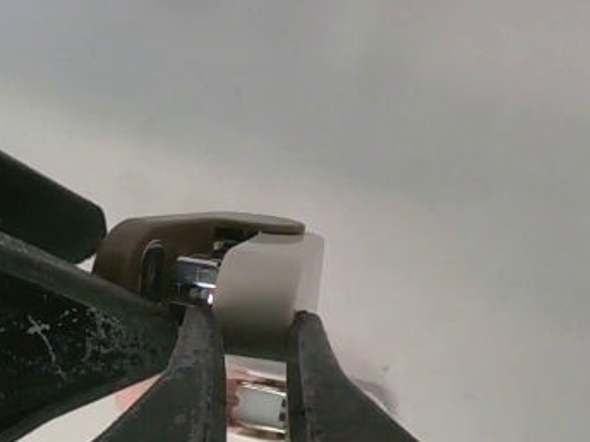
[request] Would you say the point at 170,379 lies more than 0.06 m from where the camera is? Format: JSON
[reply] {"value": true}
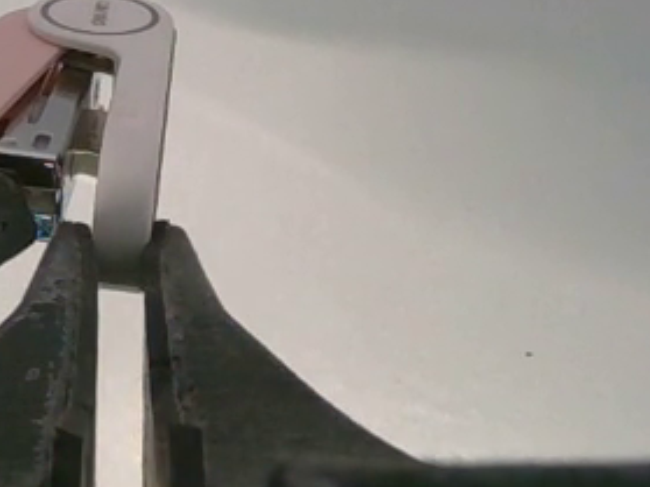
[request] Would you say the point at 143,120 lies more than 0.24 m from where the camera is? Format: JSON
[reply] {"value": false}
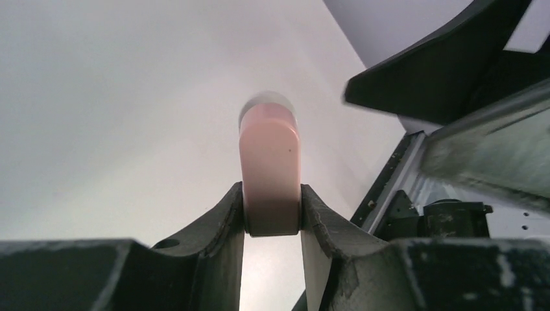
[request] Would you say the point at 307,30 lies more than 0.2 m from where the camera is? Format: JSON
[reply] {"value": true}
